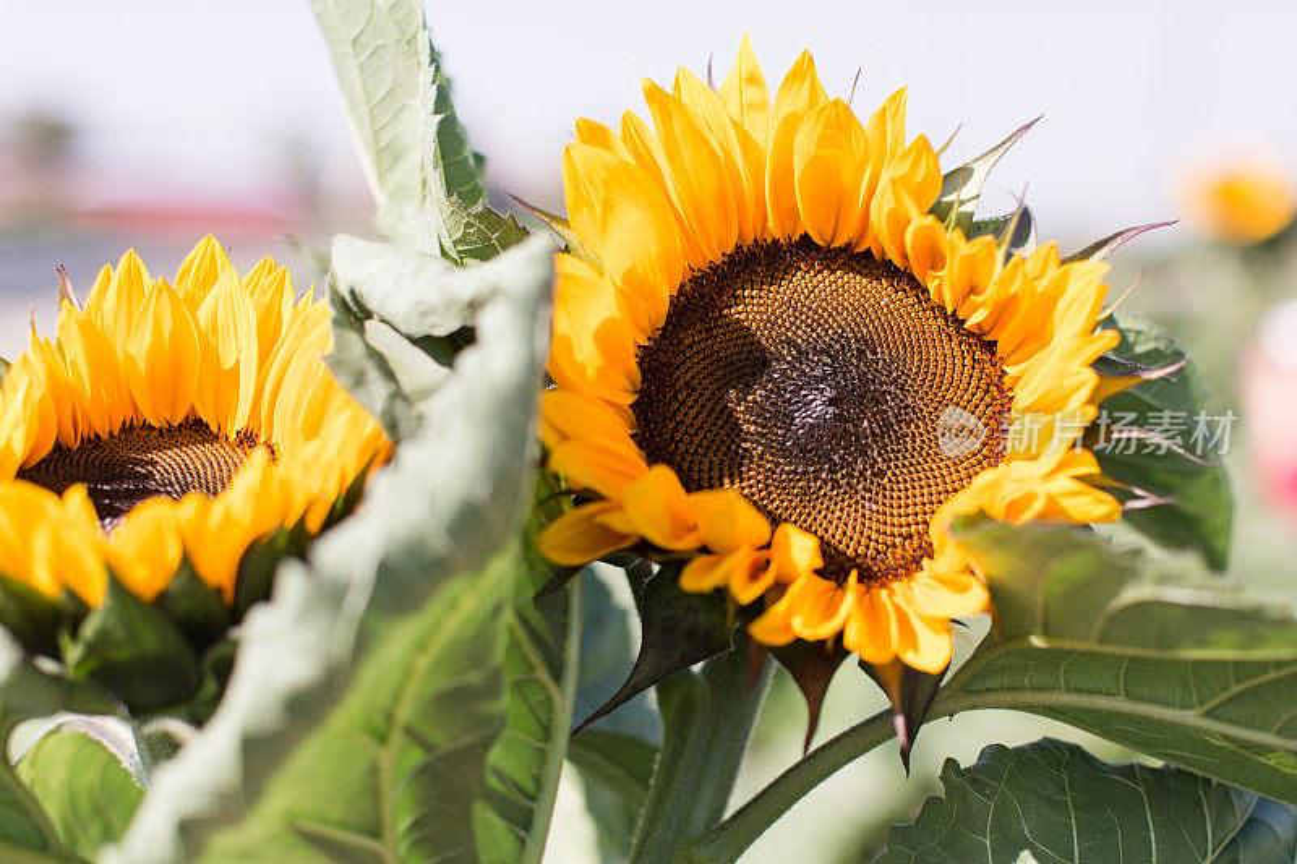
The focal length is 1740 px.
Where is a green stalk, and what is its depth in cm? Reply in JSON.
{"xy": [787, 791], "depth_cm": 38.2}
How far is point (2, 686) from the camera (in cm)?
30.3
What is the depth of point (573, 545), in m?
0.34
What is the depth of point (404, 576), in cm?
27.2
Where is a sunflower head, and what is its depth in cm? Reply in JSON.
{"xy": [808, 365], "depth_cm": 40.7}
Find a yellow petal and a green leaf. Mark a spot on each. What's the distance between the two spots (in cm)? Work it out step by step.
Yellow petal: at (749, 128), depth ≈ 40.4 cm
Green leaf: at (1169, 466), depth ≈ 42.5 cm
Gap in the image plane ≈ 13.0 cm
Depth gap = 42.5 - 40.4 = 2.1 cm
Straight-line distance = √(gap in the image plane² + depth gap²) = √(13.0² + 2.1²) = 13.2 cm
